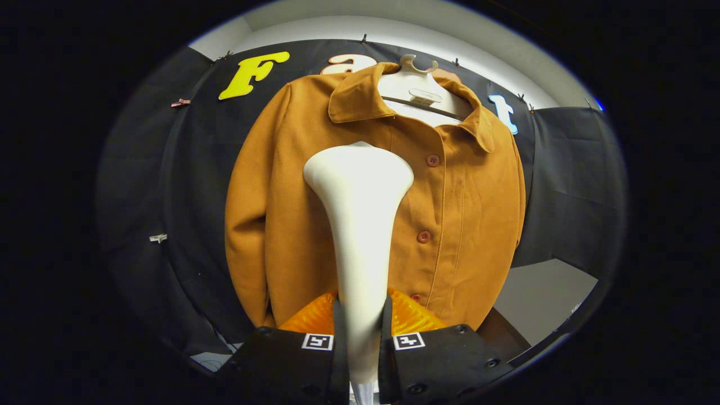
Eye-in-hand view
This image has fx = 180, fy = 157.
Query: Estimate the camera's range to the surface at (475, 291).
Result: From where the picture was taken, the surface at (475, 291) is about 21.1 cm away.
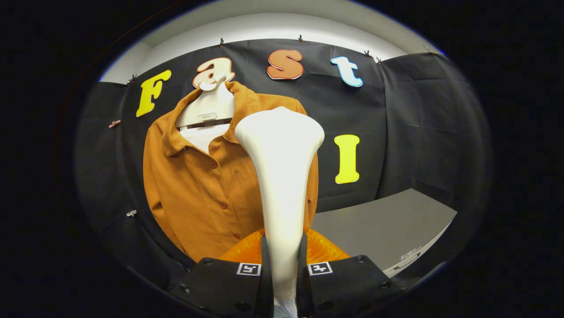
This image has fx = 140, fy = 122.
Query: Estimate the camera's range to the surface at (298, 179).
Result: From where the picture was taken, the surface at (298, 179) is about 11.3 cm away.
